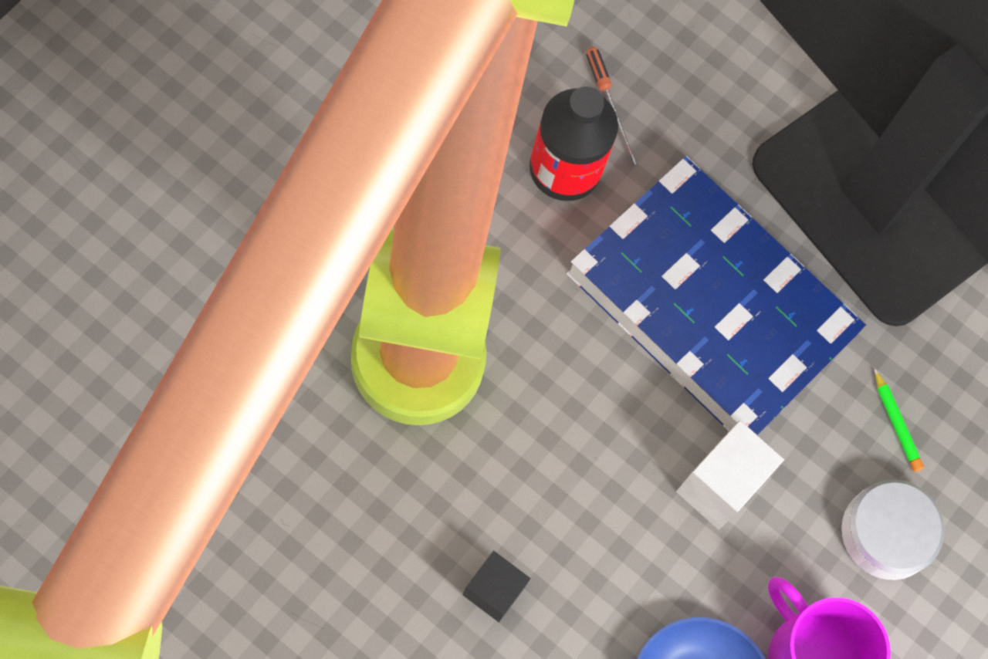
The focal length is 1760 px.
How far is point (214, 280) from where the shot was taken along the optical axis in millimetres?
1591

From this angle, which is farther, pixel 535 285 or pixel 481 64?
pixel 535 285

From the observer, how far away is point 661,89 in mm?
1696

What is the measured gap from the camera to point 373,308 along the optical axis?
53.84 inches

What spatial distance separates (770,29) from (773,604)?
1.865 feet

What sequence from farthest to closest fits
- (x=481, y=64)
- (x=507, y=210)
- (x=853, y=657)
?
(x=507, y=210) > (x=853, y=657) > (x=481, y=64)

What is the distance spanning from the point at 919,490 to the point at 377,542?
0.480 m

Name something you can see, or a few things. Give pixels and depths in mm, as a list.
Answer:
- book [715, 299]: 1597 mm
- mug [825, 628]: 1538 mm

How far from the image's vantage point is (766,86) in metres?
1.708

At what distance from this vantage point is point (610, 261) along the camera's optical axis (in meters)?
1.599

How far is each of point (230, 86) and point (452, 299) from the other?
1.408 feet

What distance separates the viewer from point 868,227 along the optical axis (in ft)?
5.443

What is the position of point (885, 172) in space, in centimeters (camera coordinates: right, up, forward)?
(35.3, 14.1, 158.2)

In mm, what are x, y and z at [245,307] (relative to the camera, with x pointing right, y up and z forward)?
(-136, 12, 959)

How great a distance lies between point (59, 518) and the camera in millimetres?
1509

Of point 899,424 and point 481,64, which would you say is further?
point 899,424

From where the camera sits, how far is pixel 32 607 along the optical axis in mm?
985

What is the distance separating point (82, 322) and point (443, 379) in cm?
32.8
